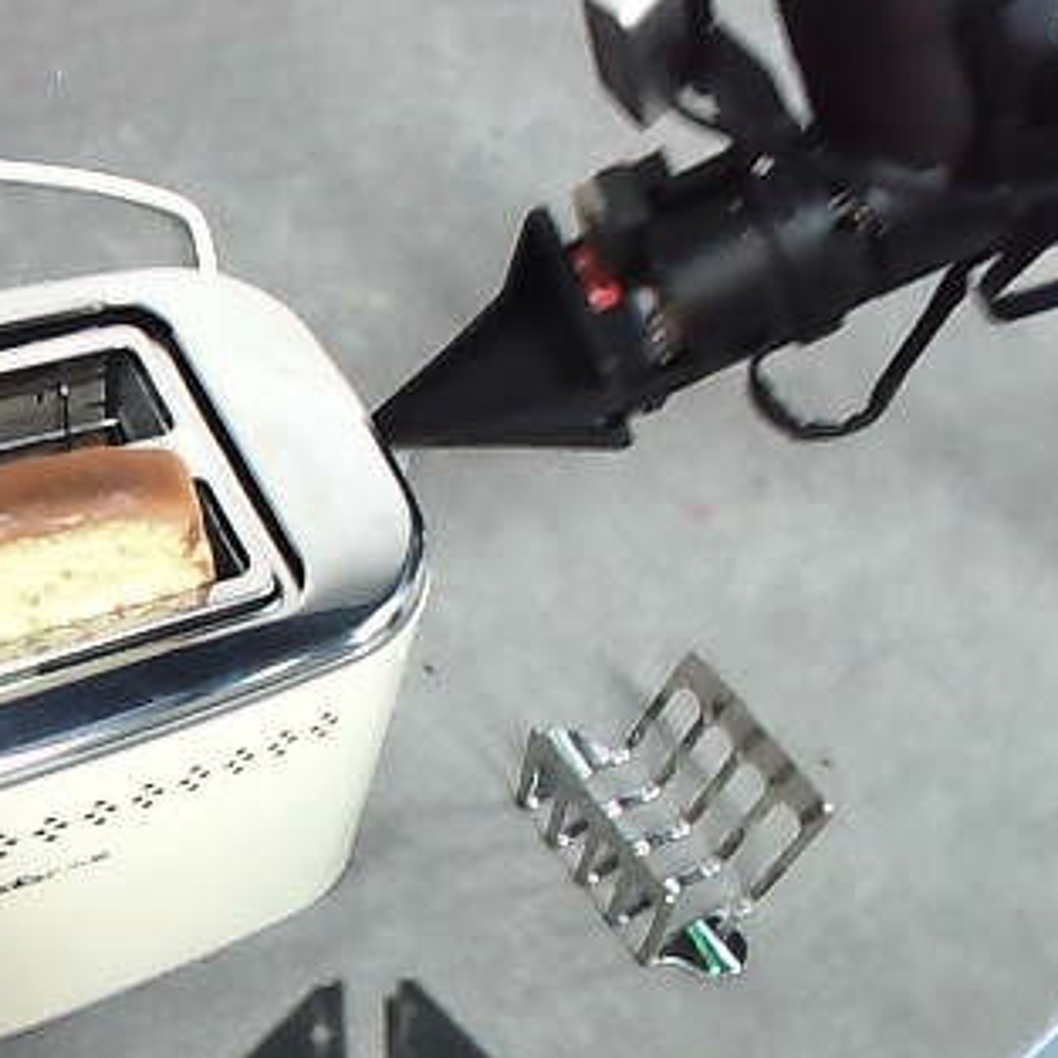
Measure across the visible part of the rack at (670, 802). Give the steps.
Actual size ≈ 8.9 cm
Edges: (580, 883), (773, 735)
Size in pixels = √((773 - 580)² + (883 - 735)²) = 243 px
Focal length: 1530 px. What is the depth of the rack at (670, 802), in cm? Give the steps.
Depth = focal length × actual size / size in pixels = 1530 × 8.9 / 243 = 56.0 cm
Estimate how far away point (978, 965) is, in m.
0.577
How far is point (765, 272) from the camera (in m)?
0.481
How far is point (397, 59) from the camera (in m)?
0.825
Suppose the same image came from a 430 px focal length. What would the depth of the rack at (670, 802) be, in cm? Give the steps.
Depth = focal length × actual size / size in pixels = 430 × 8.9 / 243 = 15.7 cm
